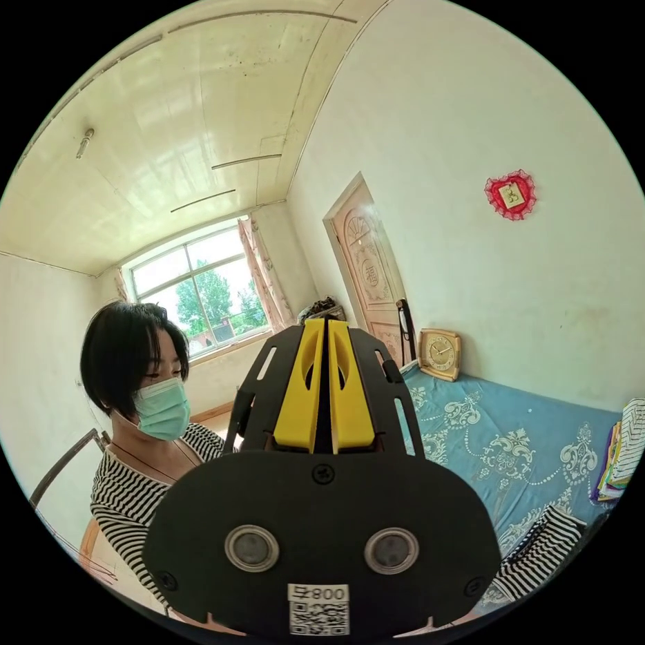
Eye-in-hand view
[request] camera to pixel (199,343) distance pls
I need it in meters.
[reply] 3.191 m.
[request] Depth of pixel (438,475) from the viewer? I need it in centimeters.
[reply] 4.1 cm.
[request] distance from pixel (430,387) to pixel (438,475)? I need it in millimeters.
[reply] 1545 mm.
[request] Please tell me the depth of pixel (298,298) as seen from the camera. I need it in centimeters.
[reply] 352.9 cm.
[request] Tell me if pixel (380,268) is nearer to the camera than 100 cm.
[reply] No.
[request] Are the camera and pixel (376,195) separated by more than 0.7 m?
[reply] Yes.
